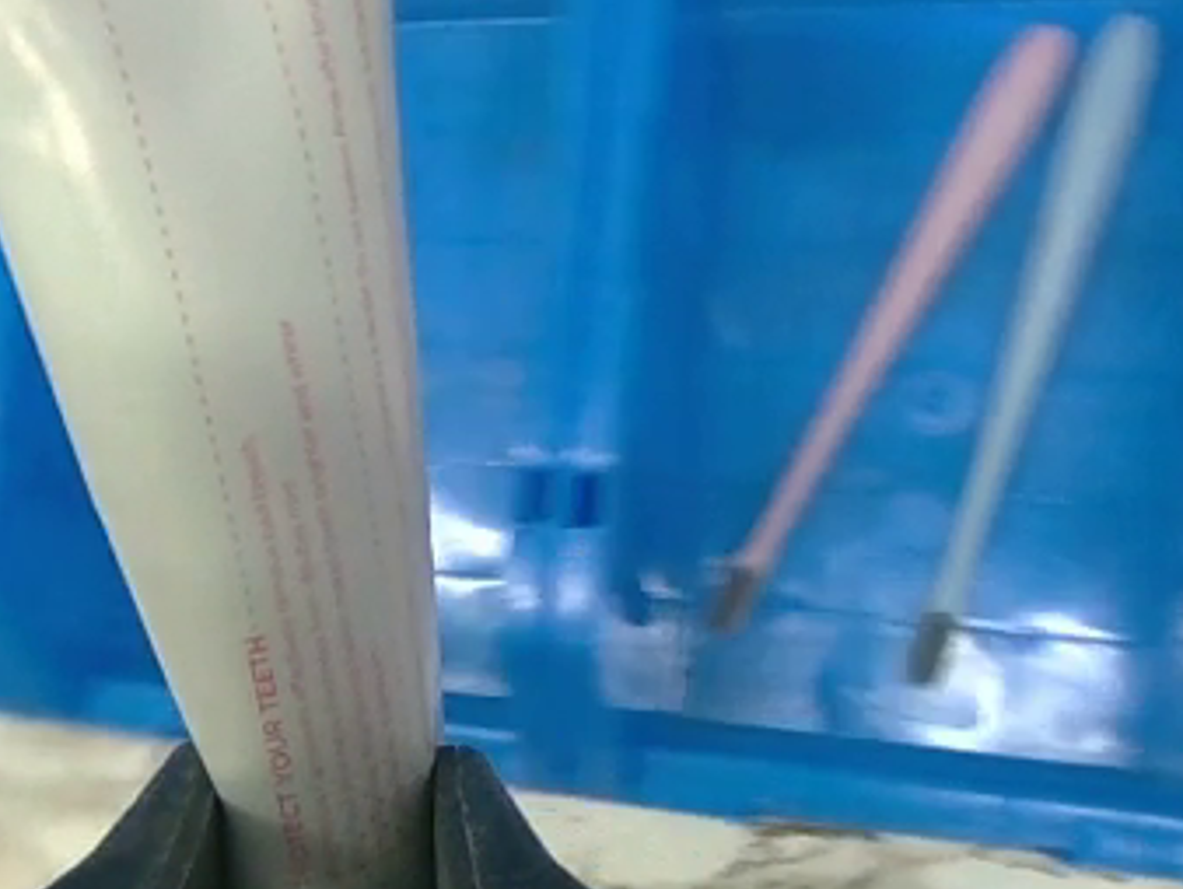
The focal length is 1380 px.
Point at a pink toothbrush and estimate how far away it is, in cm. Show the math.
Pixel: (1006, 113)
Endpoints: (727, 628), (1053, 28)
Size in pixels = √((1053 - 727)² + (628 - 28)²) = 683 px
True size ≈ 17.9 cm
Depth = focal length × true size / size in pixels = 1380 × 17.9 / 683 = 36.2 cm
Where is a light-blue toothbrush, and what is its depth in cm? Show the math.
Pixel: (1107, 103)
Endpoints: (915, 681), (1136, 17)
Size in pixels = √((1136 - 915)² + (681 - 17)²) = 700 px
True size ≈ 18.1 cm
Depth = focal length × true size / size in pixels = 1380 × 18.1 / 700 = 35.7 cm
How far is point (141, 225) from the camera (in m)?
0.10
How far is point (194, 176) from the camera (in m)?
0.10
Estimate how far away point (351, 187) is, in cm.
10.5
